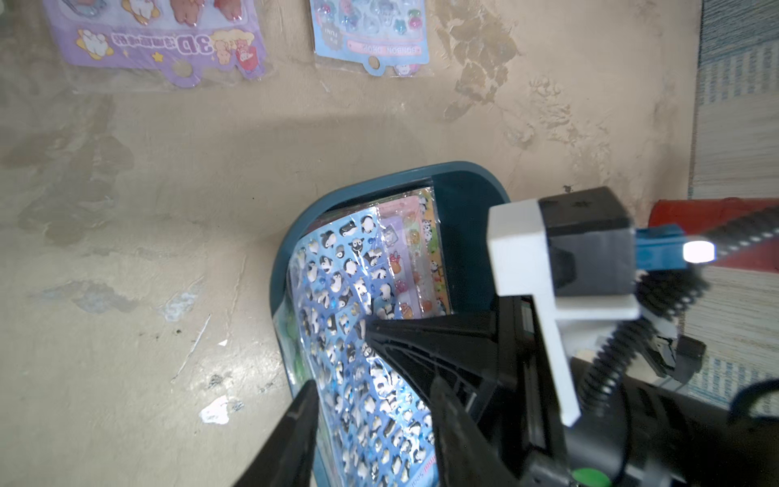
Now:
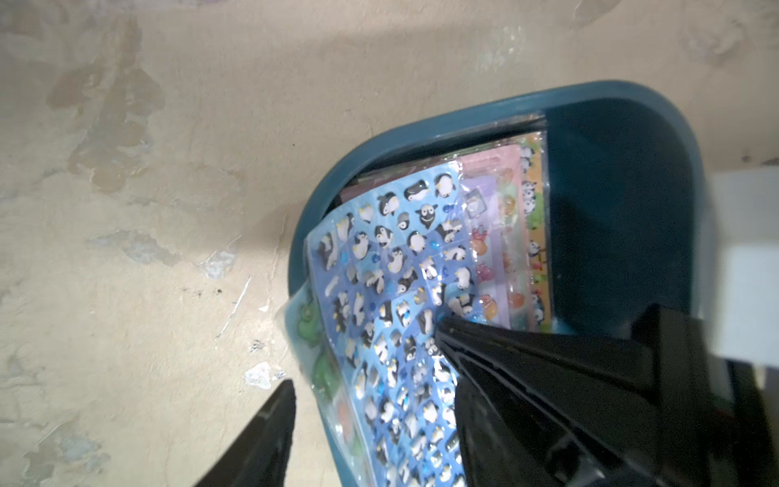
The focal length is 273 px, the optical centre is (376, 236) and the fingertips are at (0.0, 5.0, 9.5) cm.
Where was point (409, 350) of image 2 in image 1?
[350, 353]
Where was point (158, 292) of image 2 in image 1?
[110, 340]
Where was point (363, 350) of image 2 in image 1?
[320, 352]
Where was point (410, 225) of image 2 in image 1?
[345, 254]
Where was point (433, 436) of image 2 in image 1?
[374, 425]
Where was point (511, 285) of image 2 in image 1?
[420, 294]
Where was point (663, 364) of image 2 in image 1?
[500, 319]
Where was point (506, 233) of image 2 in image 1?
[414, 256]
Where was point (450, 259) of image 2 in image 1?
[375, 278]
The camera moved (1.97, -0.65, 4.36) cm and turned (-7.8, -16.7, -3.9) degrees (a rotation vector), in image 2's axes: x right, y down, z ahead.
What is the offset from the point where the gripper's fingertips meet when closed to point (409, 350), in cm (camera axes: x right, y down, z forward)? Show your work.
Match in image 1: (350, 353)
Lens distortion: small
Corrected for the turn = (350, 353) rotated by (7.8, 16.7, 3.9) degrees = (423, 313)
Disparity in y = 313 - 350 = -37 px
Pixels from centre = 313 - 236 = 77 px
Depth = (focal length * move down - pixels from centre * move ahead) / disparity = (273 * (-0.65) - 77 * 4.36) / (-37) = (-177.45 - 335.72) / (-37) = -513.17 / (-37) = 13.9 cm
Right of the camera ≈ 1.7 cm
Down from the camera ≈ 5.4 cm
From the fingertips = (right, down, depth) - fingertips = (1.7, 5.4, 13.9) - (0.0, 5.0, 9.5) = (1.7, 0.4, 4.4) cm
Between the fingers? no
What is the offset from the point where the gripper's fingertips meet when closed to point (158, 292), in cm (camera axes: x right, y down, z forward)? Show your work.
Match in image 1: (110, 340)
Lens distortion: small
Corrected for the turn = (110, 340) rotated by (7.8, 16.7, 3.9) degrees = (235, 272)
Disparity in x = 235 - 158 = 77 px
Pixels from centre = 235 - 376 = -141 px
Depth = (focal length * move right - pixels from centre * move ahead) / disparity = (273 * 1.97 - (-141) * 4.36) / 77 = (537.81 - (-614.76)) / 77 = 1152.57 / 77 = 15.0 cm
Right of the camera ≈ -12.0 cm
Down from the camera ≈ 2.9 cm
From the fingertips = (right, down, depth) - fingertips = (-12.0, 2.9, 15.0) - (0.0, 5.0, 9.5) = (-12.0, -2.1, 5.5) cm
Between the fingers? no
